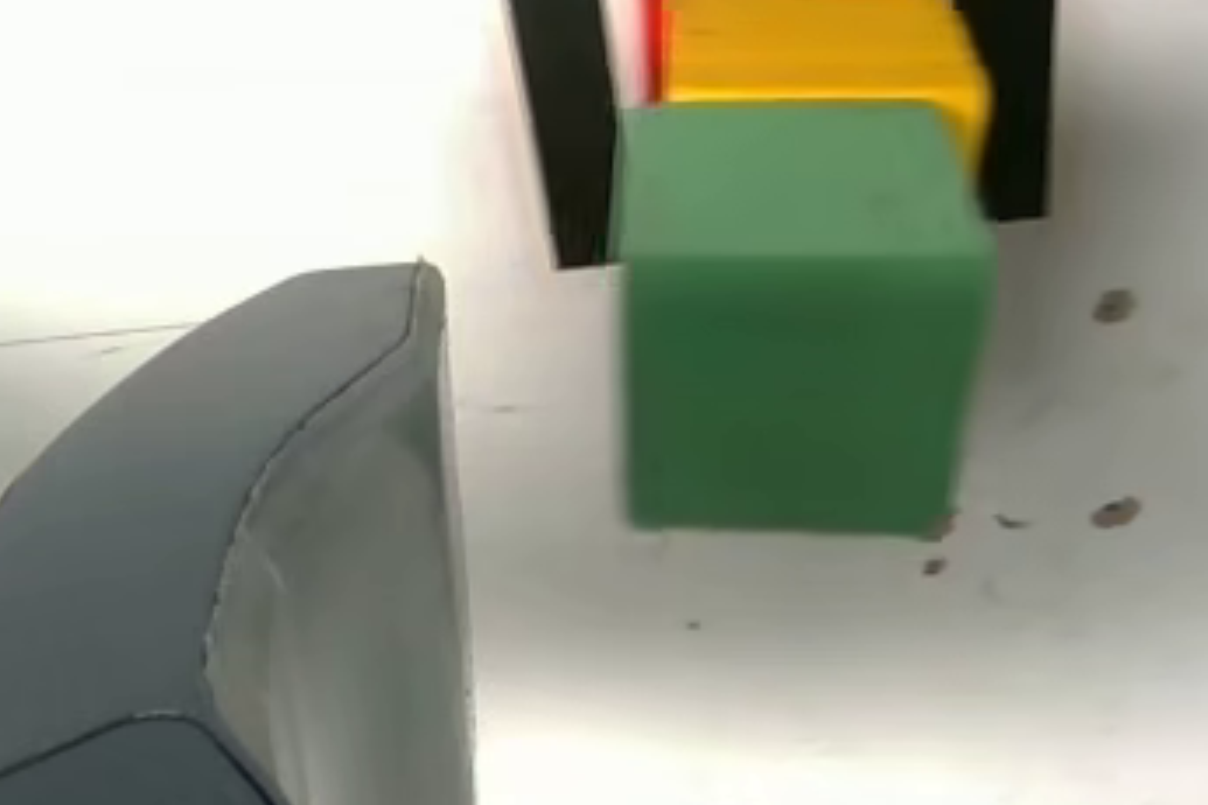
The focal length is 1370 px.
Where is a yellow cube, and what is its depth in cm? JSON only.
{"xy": [737, 36], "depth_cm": 19.0}
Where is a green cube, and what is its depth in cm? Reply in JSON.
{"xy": [800, 236], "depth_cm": 14.4}
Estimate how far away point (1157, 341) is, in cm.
27.9
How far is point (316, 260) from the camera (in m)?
0.296
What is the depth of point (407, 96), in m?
0.271
